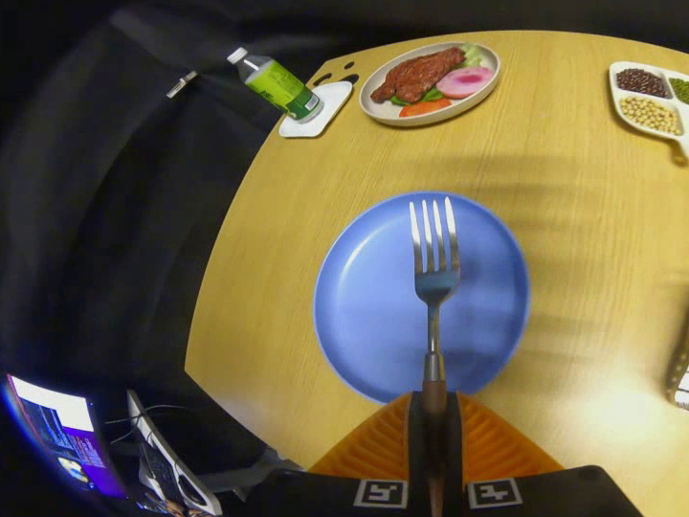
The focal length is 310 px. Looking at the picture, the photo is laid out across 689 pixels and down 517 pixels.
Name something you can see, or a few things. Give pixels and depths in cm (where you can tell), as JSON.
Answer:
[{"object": "metal fork", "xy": [433, 268], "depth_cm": 16.2}, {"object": "screen", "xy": [62, 431]}, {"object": "blue plate", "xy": [364, 302], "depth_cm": 30.4}, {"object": "green bottle", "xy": [277, 86], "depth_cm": 42.6}, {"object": "wooden table", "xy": [603, 225], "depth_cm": 19.4}]

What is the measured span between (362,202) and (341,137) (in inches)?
6.10

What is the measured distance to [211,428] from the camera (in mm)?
930

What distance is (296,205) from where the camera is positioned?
0.437 m

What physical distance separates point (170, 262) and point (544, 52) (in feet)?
3.303

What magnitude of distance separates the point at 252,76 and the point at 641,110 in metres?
0.524

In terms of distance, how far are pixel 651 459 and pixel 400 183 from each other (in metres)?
0.404

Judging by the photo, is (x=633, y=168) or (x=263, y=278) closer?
(x=633, y=168)

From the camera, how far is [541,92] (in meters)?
0.271

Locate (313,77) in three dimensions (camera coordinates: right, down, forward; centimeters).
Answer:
(-10.9, -47.9, 61.9)

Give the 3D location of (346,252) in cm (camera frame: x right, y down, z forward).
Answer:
(0.2, -0.7, 32.1)

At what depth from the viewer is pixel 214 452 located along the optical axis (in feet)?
3.039

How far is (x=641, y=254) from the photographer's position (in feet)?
0.547

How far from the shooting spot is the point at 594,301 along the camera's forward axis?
183mm

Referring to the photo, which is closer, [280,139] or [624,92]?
[624,92]

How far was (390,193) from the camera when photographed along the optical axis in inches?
13.43

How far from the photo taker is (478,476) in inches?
2.53

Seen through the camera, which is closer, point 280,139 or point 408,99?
point 408,99
